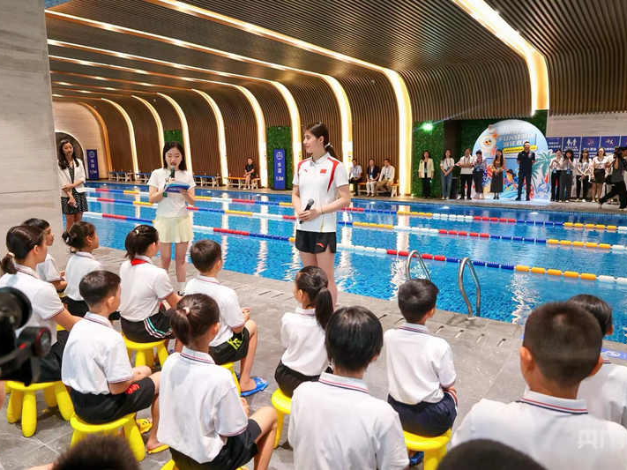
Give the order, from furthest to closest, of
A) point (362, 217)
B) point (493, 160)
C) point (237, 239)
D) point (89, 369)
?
1. point (493, 160)
2. point (362, 217)
3. point (237, 239)
4. point (89, 369)

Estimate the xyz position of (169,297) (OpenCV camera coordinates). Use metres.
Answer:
(-1.12, 0.49, 3.64)

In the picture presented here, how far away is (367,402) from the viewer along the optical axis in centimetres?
170

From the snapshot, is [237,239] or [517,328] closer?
[517,328]

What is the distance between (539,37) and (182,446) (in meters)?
12.8

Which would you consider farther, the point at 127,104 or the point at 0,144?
the point at 127,104

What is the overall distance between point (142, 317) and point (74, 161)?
15.2 ft

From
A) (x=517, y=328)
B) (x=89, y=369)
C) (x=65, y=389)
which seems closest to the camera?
(x=89, y=369)

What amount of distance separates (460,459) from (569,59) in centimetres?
1599

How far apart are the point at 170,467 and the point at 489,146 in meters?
17.3

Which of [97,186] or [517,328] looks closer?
[517,328]

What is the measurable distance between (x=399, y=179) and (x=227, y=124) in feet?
33.5

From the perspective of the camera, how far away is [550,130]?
15.5m

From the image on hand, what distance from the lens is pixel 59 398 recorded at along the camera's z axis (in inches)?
118

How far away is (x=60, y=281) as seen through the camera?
4.25 m

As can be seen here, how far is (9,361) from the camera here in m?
0.86

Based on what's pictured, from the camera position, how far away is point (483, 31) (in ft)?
35.9

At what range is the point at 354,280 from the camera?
7497 millimetres

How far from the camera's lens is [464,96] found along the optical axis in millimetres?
16365

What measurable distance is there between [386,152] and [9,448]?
1730 centimetres

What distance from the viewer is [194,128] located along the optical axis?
84.6 feet

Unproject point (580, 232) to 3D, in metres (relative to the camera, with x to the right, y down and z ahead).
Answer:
(6.17, -0.06, 10.76)

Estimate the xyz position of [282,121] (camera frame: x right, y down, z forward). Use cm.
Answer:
(-145, -534, 2186)
